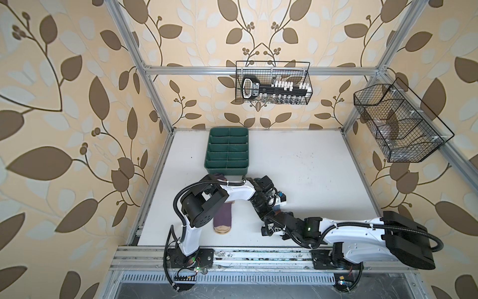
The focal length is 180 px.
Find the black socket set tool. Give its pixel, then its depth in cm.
(252, 88), 85.2 cm
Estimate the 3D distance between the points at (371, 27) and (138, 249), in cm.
139.3
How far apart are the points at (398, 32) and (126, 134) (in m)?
1.291
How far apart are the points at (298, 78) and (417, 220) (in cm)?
80.9
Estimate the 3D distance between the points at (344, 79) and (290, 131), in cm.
41.8
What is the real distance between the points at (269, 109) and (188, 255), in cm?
86.4
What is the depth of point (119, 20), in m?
0.757
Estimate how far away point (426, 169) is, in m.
0.708
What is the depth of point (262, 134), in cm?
123.7
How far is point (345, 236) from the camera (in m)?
0.513
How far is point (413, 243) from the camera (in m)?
0.426
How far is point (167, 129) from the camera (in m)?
1.235
